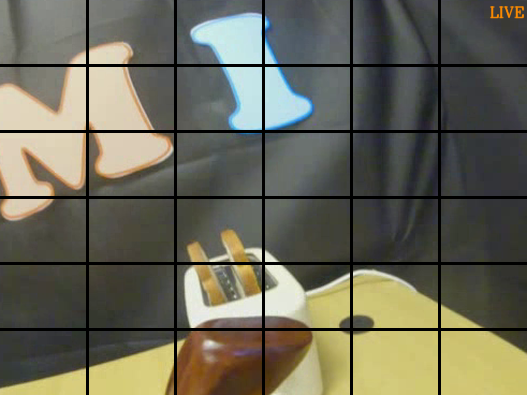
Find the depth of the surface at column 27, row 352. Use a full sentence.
Looking through the camera, the surface at column 27, row 352 is about 22.6 inches away.
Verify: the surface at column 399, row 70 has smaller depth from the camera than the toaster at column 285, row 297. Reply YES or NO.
NO
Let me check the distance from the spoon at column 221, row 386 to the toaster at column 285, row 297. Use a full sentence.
Measured in 3D, the distance from the spoon at column 221, row 386 to the toaster at column 285, row 297 is 10.4 inches.
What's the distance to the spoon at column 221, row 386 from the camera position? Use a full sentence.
In camera coordinates, the spoon at column 221, row 386 has a depth of 2.7 inches.
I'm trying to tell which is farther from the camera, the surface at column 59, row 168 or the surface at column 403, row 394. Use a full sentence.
Ranking the surface at column 59, row 168 and the surface at column 403, row 394 by depth, the farther comes out as the surface at column 59, row 168.
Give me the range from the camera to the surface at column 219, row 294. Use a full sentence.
Looking through the camera, the surface at column 219, row 294 is about 14.5 inches away.
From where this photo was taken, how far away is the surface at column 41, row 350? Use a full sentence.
The camera sees the surface at column 41, row 350 at a depth of 23.0 inches.
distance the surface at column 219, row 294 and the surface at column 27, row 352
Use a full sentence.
The estimated distance from the surface at column 27, row 352 to the surface at column 219, row 294 is 22.9 inches.
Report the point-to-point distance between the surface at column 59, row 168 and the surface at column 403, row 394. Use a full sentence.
A straight line from the surface at column 59, row 168 to the surface at column 403, row 394 would be 27.6 inches long.
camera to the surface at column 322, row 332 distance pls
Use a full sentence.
The z-distance from the camera to the surface at column 322, row 332 is 19.3 inches.
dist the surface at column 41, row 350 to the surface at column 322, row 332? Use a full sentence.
A straight line from the surface at column 41, row 350 to the surface at column 322, row 332 would be 24.2 inches long.
